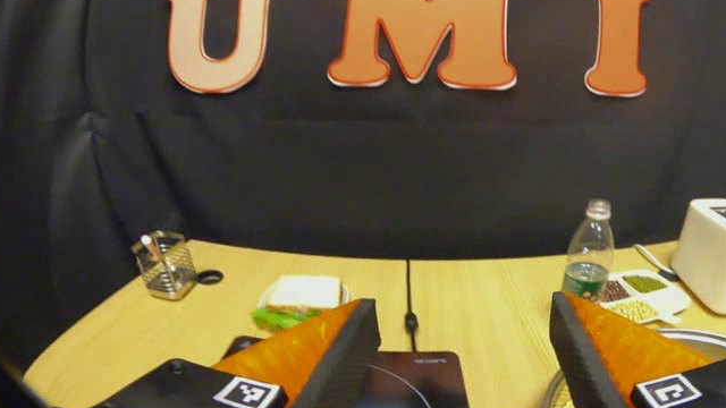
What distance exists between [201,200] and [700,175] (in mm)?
1160

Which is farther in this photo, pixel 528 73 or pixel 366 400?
pixel 528 73

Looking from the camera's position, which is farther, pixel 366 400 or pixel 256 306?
pixel 256 306

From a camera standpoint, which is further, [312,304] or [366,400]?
[312,304]

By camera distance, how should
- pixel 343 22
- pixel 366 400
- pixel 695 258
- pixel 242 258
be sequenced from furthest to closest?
pixel 242 258, pixel 343 22, pixel 695 258, pixel 366 400

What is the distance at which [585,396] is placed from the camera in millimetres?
80

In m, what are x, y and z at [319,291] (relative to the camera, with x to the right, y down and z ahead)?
(-0.074, 0.157, 0.557)

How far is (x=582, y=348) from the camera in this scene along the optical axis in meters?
0.095

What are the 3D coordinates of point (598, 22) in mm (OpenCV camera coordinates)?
(425, -377, 485)

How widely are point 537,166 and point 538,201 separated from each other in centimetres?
8.4

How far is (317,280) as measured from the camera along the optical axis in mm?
595

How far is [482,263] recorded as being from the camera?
2.238 feet

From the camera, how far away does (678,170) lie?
0.554 metres

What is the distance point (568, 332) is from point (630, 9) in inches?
28.28

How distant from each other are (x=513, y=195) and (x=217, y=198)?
0.649 metres

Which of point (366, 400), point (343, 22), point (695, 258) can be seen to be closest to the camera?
point (366, 400)

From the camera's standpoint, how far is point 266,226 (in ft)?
2.650

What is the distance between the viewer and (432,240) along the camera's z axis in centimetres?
73.9

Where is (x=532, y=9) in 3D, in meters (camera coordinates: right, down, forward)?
(0.291, -0.393, 0.507)

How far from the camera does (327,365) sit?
0.106 m

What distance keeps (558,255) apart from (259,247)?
66.5 centimetres

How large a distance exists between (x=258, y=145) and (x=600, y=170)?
2.283ft

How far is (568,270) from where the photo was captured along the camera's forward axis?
414 millimetres
